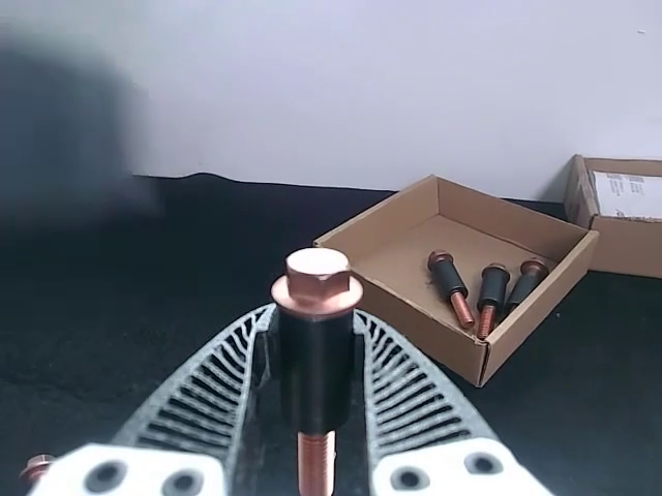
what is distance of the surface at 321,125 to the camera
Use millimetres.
494 mm from the camera.
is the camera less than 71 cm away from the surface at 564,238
yes
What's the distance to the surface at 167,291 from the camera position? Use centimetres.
Somewhere near 41.7 cm.
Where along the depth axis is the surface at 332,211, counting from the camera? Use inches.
19.9 in from the camera.
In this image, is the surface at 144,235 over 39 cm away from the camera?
yes
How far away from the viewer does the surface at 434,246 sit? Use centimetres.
It's about 42.3 cm away.
